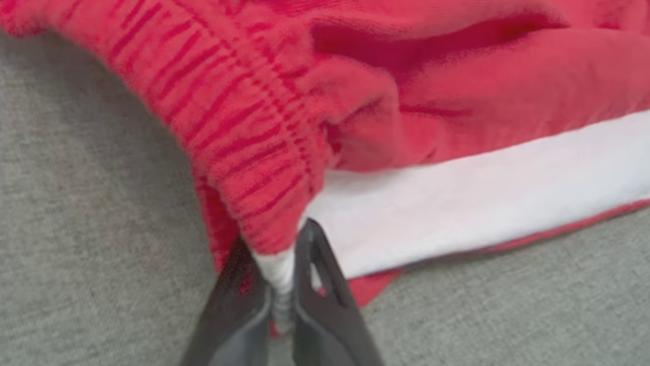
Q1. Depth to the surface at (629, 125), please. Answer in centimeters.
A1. 20.2

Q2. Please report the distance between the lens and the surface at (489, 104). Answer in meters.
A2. 0.155

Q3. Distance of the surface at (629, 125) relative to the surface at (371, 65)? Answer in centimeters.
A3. 12.7

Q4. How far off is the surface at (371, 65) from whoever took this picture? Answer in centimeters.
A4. 13.1

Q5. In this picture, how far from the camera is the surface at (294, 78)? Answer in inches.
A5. 3.9

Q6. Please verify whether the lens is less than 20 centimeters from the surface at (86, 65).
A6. Yep.

